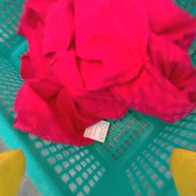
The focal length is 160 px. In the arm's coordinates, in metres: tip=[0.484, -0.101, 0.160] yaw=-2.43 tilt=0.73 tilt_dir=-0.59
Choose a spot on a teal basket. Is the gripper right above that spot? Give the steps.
Teal basket: at (136, 163)
Where the gripper would land: (120, 144)
Gap right in the image ≈ 0.021 m
Gap up in the image ≈ -0.020 m
Image right, in the arm's axes = (cos(yaw), sin(yaw)) = (cos(-2.43), sin(-2.43)) = (-0.757, -0.653)
Image up, in the arm's axes = (-sin(yaw), cos(yaw)) = (0.653, -0.757)
Move = gap right × image right + gap up × image up = 0.021 × (-0.757, -0.653) + (-0.020) × (0.653, -0.757) = (-0.029, 0.001) m
Goal = tip + move = (0.484, -0.101) + (-0.029, 0.001) = (0.455, -0.100) m
Length of the move = √((-0.029)² + 0.001²) = 0.029 m
Lined up (within 0.02 m)? 0.029 ≥ 0.02, so no
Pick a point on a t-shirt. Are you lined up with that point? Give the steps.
T-shirt: at (103, 61)
Where the gripper would land: (120, 144)
Gap right in the image ≈ -0.006 m
Gap up in the image ≈ 0.087 m
Image right, in the arm's axes = (cos(yaw), sin(yaw)) = (cos(-2.43), sin(-2.43)) = (-0.757, -0.653)
Image up, in the arm's axes = (-sin(yaw), cos(yaw)) = (0.653, -0.757)
Move = gap right × image right + gap up × image up = -0.006 × (-0.757, -0.653) + 0.087 × (0.653, -0.757) = (0.061, -0.062) m
Goal = tip + move = (0.484, -0.101) + (0.061, -0.062) = (0.545, -0.163) m
Length of the move = √(0.061² + (-0.062)²) = 0.087 m
Lined up (within 0.02 m)? 0.087 ≥ 0.02, so no
